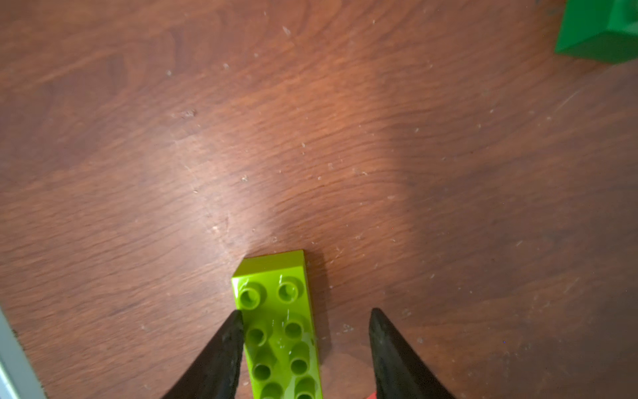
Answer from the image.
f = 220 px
Camera view: the long lime lego brick at pixel <276, 328> left or right of the gripper? Answer: Left
Please report the up or down distance, in the wrist camera image, between the gripper's pointing line and the long lime lego brick at pixel <276, 328>. Answer: 0.1 in down
